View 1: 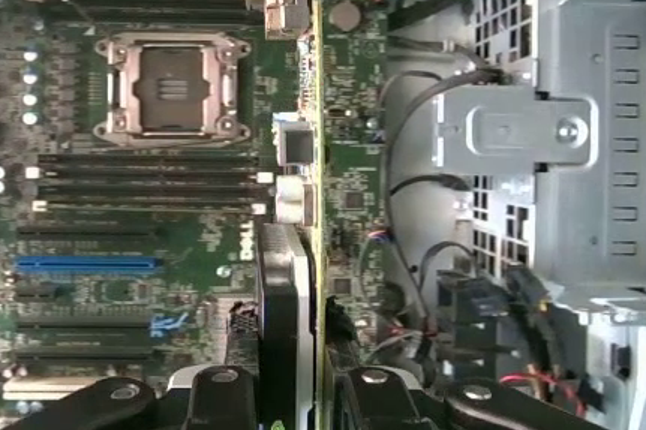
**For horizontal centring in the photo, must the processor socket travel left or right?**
Right

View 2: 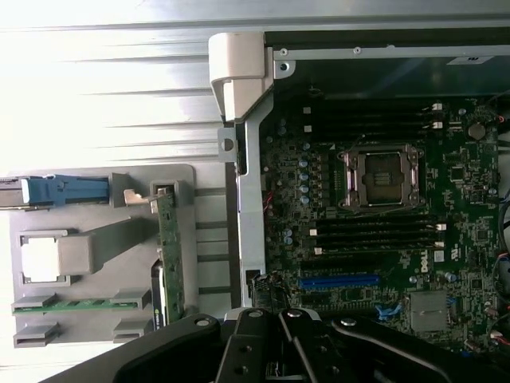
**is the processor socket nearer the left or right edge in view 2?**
Right

